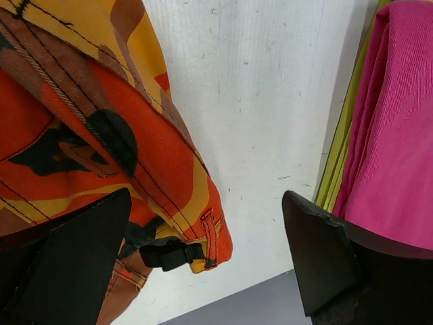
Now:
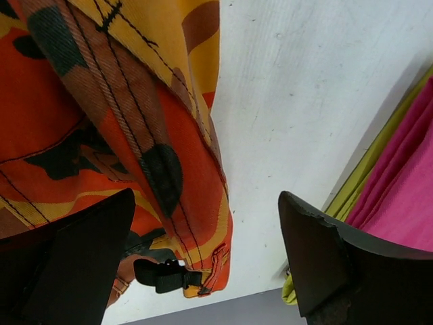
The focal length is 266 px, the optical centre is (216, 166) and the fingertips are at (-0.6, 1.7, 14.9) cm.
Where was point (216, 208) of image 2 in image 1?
[185, 171]
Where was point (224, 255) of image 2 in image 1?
[217, 222]
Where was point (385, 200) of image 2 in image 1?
[370, 143]
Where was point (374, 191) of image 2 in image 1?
[359, 138]
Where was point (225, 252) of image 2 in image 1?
[216, 218]
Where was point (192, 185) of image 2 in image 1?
[148, 146]
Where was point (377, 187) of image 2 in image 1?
[360, 133]
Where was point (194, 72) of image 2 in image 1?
[137, 56]
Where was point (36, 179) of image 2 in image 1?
[25, 177]
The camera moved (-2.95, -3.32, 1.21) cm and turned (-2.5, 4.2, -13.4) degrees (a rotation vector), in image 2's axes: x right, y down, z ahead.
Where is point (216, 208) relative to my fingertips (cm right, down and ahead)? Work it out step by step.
Same point in image 1: (185, 171)
Lens distortion: small
Without the rotation = (185, 171) rotated by (2.5, -4.2, 13.4) degrees = (166, 150)
Shift in y = 150 − 208 = -58 px
Pixels from centre = 150 − 166 = -16 px
Depth = (focal length × move down − pixels from centre × move ahead) ÷ shift = (266 × (-3.32) − (-16) × 1.21) ÷ (-58) = (-883.12 − (-19.36)) ÷ (-58) = -863.76 ÷ (-58) = 14.9 cm
Right of the camera = (x − centre x) × depth ÷ focal length = (216 − 216) × 14.9 ÷ 266 = 0.0 cm
Down from the camera = (y − centre y) × depth ÷ focal length = (208 − 166) × 14.9 ÷ 266 = 2.4 cm
From the fingertips = (right, down, depth) − fingertips = (0.0, 2.4, 14.9) − (-0.6, 1.7, 14.9) = (0.6, 0.7, 0.0) cm
Would closing now pinch that exact spot? yes
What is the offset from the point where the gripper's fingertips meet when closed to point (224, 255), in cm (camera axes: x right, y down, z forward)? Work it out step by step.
Same point in image 1: (217, 222)
Lens distortion: small
Without the rotation = (217, 222) rotated by (2.5, -4.2, 13.4) degrees = (186, 207)
Shift in y = 207 − 255 = -48 px
Pixels from centre = 207 − 166 = 41 px
Depth = (focal length × move down − pixels from centre × move ahead) ÷ shift = (266 × (-3.32) − 41 × 1.21) ÷ (-48) = (-883.12 − 49.61) ÷ (-48) = -932.73 ÷ (-48) = 19.4 cm
Right of the camera = (x − centre x) × depth ÷ focal length = (224 − 216) × 19.4 ÷ 266 = 0.6 cm
Down from the camera = (y − centre y) × depth ÷ focal length = (255 − 166) × 19.4 ÷ 266 = 6.5 cm
From the fingertips = (right, down, depth) − fingertips = (0.6, 6.5, 19.4) − (-0.6, 1.7, 14.9) = (1.2, 4.8, 4.5) cm
Would closing now pinch that exact spot? no
